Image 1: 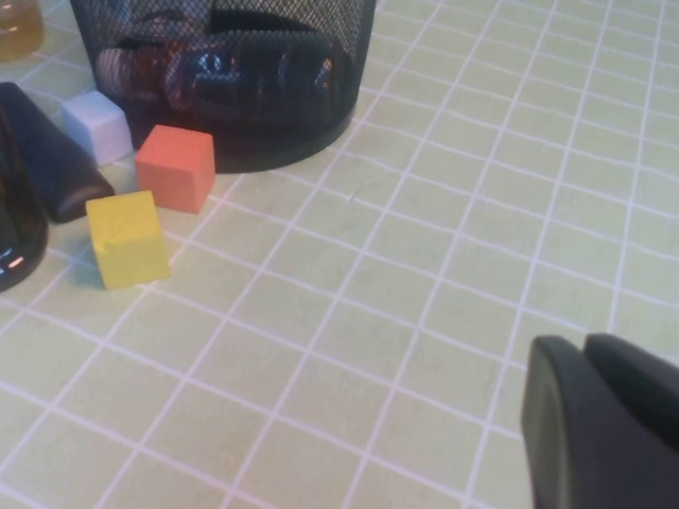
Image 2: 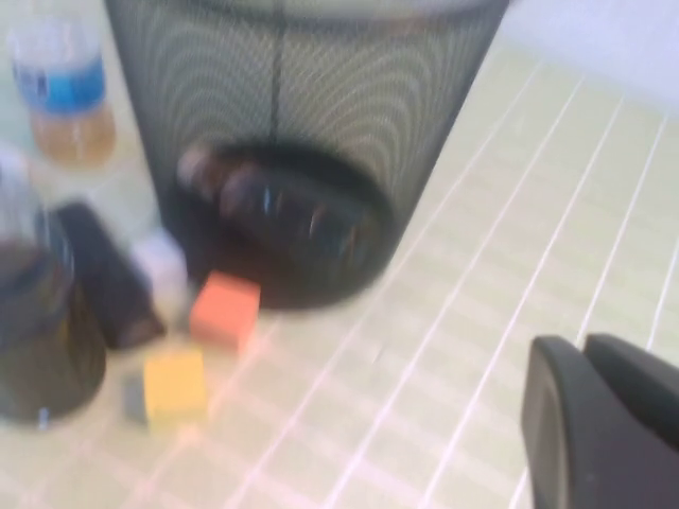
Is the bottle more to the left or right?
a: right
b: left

b

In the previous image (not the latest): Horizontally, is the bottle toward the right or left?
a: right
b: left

b

